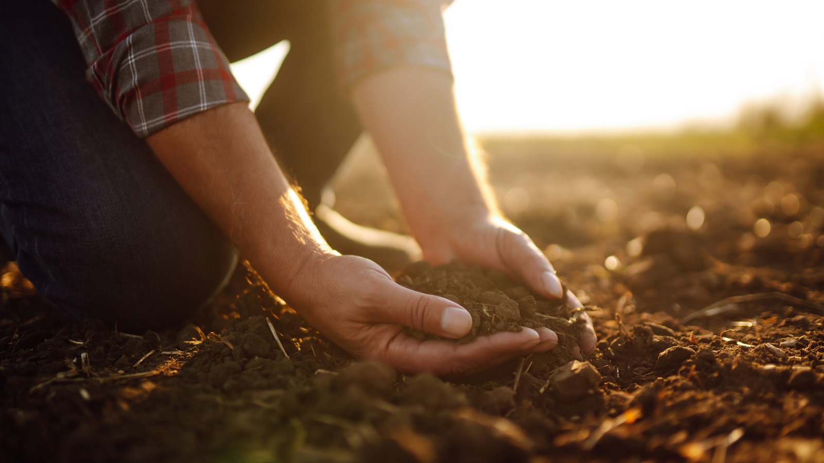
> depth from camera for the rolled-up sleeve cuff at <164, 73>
Roughly 38.8 cm from the viewpoint.
